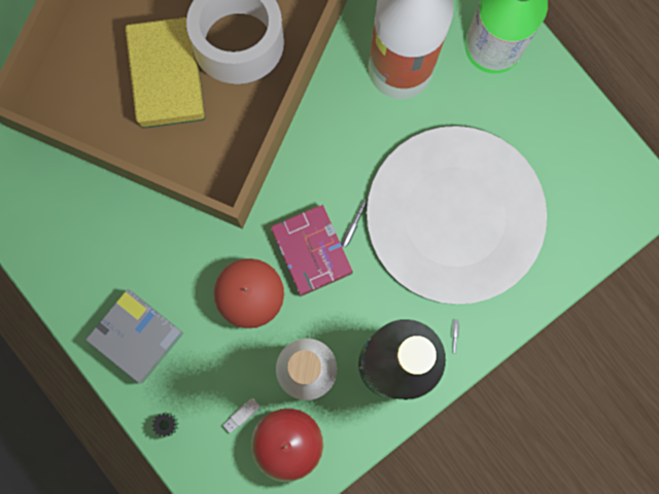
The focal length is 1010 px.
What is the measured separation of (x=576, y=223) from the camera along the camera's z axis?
45.41 inches

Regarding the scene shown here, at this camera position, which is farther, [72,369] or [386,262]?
[72,369]

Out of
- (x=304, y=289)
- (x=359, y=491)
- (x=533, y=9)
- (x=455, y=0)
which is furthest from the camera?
(x=359, y=491)

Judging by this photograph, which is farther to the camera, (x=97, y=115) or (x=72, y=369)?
(x=72, y=369)

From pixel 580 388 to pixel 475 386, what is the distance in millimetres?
190

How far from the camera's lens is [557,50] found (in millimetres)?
1182

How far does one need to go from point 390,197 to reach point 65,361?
0.899 meters

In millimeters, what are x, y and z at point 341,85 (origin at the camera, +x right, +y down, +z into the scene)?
(14, -188, 1174)

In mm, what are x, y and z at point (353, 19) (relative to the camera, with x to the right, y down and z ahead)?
(28, -268, 1186)

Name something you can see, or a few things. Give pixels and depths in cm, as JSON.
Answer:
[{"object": "sponge", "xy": [164, 73], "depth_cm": 114.0}, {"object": "box", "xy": [312, 250], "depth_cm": 111.9}, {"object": "bottle", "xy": [403, 360], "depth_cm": 83.1}, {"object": "plate", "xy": [456, 215], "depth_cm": 115.0}]

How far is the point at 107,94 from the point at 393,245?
373 mm

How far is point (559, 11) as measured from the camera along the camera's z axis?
191.2cm

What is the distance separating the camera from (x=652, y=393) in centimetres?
181.1

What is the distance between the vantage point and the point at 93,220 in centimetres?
115.0

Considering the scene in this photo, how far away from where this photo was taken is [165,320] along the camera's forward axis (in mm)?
1106

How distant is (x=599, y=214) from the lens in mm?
1155

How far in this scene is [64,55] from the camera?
1.174 metres

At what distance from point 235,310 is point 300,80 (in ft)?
0.848
